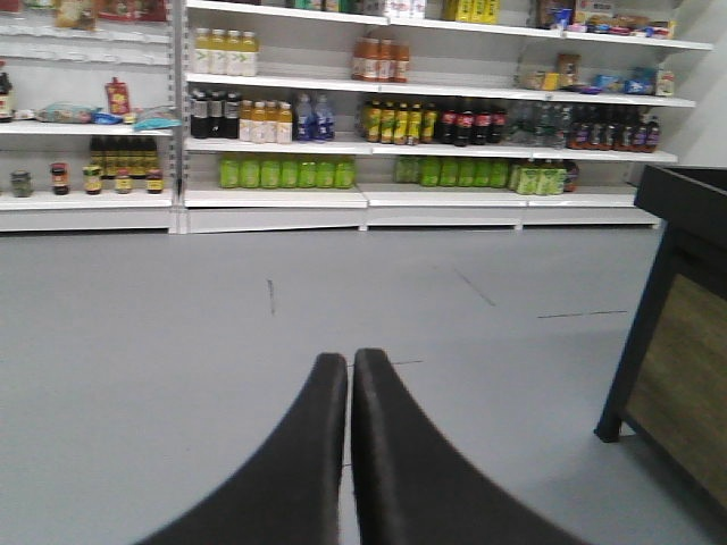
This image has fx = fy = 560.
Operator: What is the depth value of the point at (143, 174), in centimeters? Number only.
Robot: 273
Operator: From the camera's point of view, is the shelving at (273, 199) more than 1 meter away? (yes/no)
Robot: Yes
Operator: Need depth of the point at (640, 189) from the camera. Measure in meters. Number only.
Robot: 1.32
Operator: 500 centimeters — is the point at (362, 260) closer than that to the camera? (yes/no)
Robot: Yes
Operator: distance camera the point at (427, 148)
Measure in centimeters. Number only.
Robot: 287
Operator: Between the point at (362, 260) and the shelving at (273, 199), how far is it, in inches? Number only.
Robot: 23
